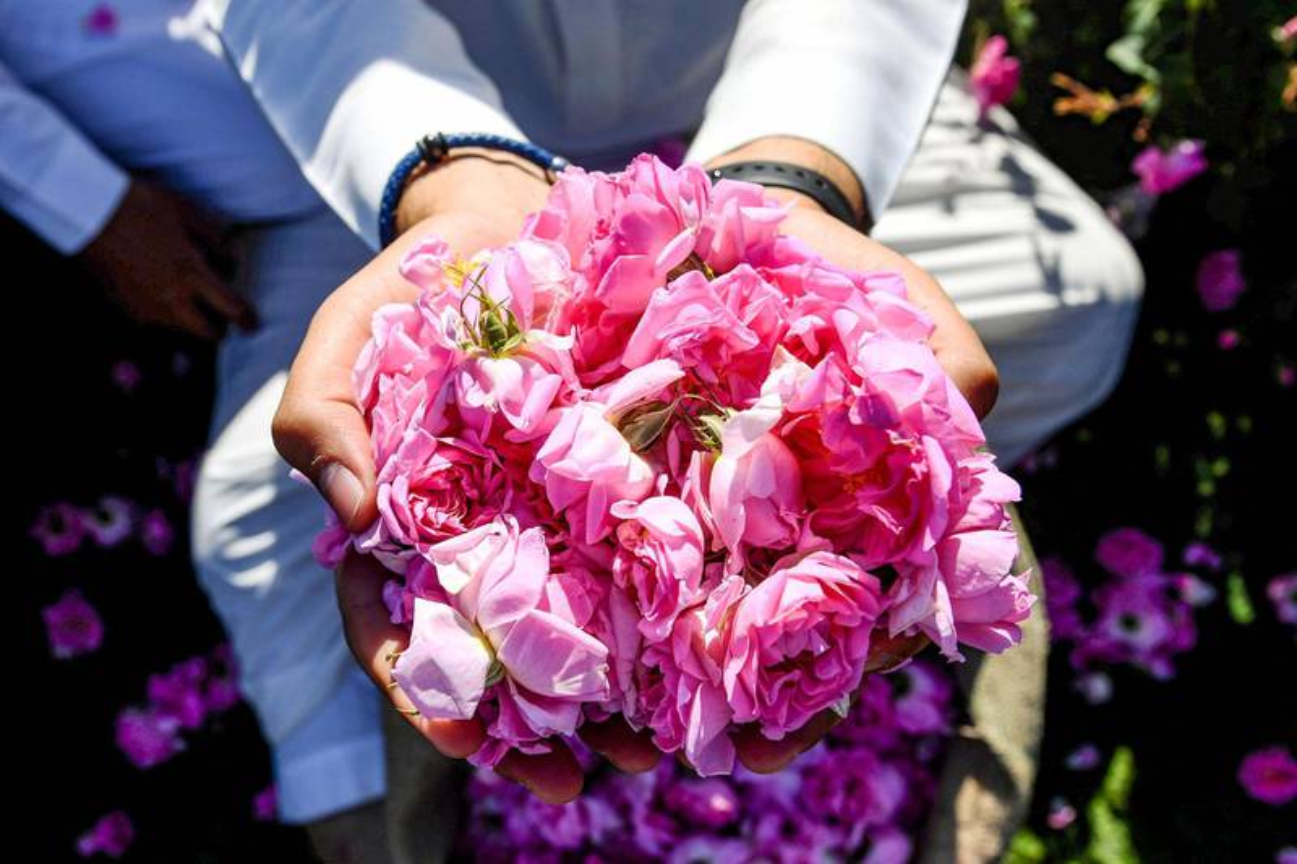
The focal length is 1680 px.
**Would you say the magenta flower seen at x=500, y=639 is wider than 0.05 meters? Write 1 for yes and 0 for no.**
1

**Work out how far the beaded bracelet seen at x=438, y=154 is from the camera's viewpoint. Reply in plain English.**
It's about 0.662 meters away.

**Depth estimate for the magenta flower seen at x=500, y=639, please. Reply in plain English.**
Somewhere near 0.490 meters.

